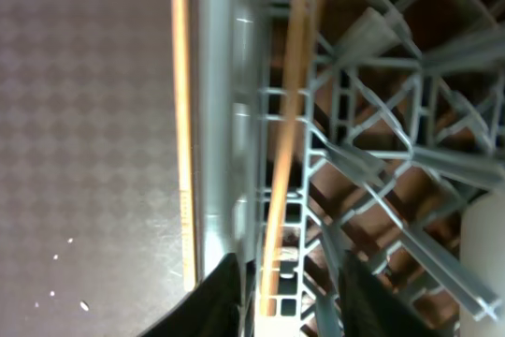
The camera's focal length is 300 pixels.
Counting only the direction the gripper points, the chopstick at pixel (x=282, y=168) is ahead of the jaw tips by 0.099 m.
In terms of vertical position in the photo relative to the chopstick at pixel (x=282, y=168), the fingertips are further down.
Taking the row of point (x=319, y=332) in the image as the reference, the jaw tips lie above it.
